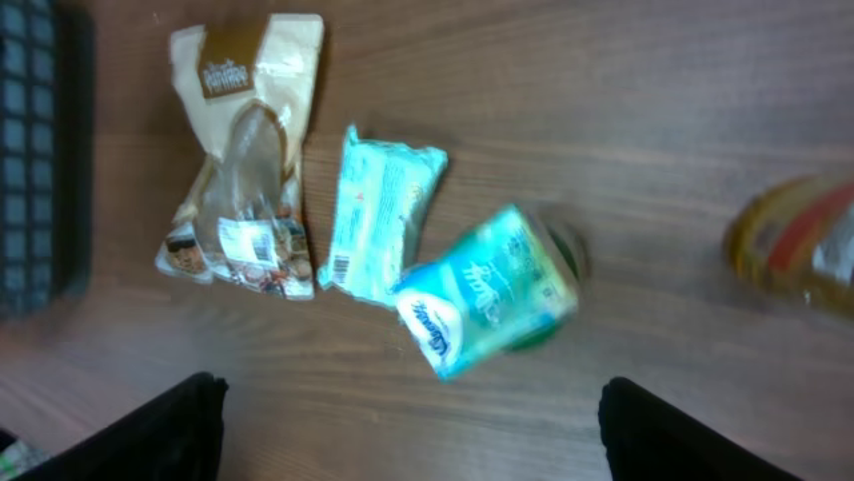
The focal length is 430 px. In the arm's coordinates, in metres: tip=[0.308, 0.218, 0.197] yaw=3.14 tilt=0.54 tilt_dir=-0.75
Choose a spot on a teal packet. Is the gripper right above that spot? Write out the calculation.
Teal packet: at (390, 171)
Going straight down, the gripper lands at: (515, 306)
Error right in the image: about -0.104 m
Error up in the image: about 0.065 m
Image right, in the arm's axes = (cos(yaw), sin(yaw)) = (cos(3.14), sin(3.14)) = (-1.000, 0.002)
Image up, in the arm's axes = (-sin(yaw), cos(yaw)) = (-0.002, -1.000)
Move = error right * image right + error up * image up = -0.104 * (-1.000, 0.002) + 0.065 * (-0.002, -1.000) = (0.104, -0.065) m
Goal = tip + move = (0.308, 0.218) + (0.104, -0.065) = (0.412, 0.153) m
Distance to move = sqrt(0.104^2 + (-0.065)^2) = 0.123 m
Lined up (within 0.02 m)? 0.123 >= 0.02, so no
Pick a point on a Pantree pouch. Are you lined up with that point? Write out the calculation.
Pantree pouch: at (244, 67)
Going straight down, the gripper lands at: (515, 306)
Error right in the image: about -0.225 m
Error up in the image: about 0.148 m
Image right, in the arm's axes = (cos(yaw), sin(yaw)) = (cos(3.14), sin(3.14)) = (-1.000, 0.002)
Image up, in the arm's axes = (-sin(yaw), cos(yaw)) = (-0.002, -1.000)
Move = error right * image right + error up * image up = -0.225 * (-1.000, 0.002) + 0.148 * (-0.002, -1.000) = (0.225, -0.148) m
Goal = tip + move = (0.308, 0.218) + (0.225, -0.148) = (0.533, 0.070) m
Distance to move = sqrt(0.225^2 + (-0.148)^2) = 0.269 m
Lined up (within 0.02 m)? 0.269 >= 0.02, so no
